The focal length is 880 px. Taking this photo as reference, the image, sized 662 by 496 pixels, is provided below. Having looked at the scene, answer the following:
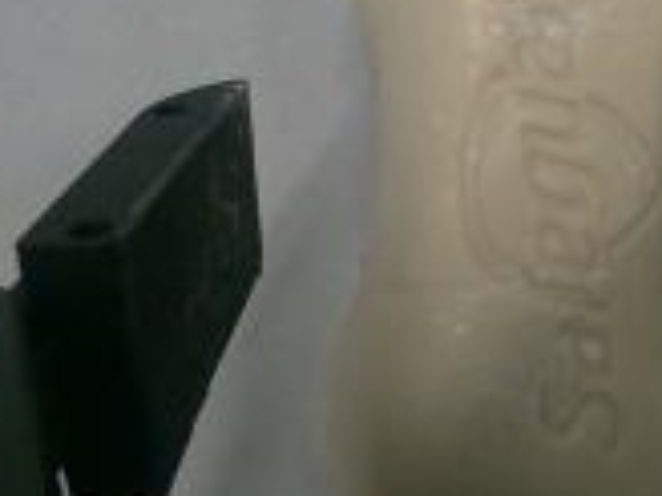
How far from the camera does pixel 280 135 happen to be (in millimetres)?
130

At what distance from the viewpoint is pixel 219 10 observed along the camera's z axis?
0.430ft

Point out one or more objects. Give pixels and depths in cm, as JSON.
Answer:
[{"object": "cream soap bar", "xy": [546, 175], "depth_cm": 9.3}]

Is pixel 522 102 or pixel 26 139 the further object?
pixel 26 139

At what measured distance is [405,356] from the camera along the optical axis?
0.327 ft

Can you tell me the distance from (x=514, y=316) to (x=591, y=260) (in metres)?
0.010

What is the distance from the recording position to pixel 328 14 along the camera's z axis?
128 mm

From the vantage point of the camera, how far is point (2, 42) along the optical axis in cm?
13.7

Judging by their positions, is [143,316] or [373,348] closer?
[143,316]

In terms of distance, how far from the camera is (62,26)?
0.135 m

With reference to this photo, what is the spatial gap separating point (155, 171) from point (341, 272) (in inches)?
1.94

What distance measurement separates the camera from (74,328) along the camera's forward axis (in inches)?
3.08

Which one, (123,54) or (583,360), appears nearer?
(583,360)

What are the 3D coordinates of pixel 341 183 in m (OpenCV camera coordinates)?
(0.002, -0.010, 0.129)

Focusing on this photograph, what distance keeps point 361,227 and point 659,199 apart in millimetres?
48

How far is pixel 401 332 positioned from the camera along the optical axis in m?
0.100

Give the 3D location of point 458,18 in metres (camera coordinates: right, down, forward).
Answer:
(0.014, -0.026, 0.096)

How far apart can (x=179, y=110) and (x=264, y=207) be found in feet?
0.112
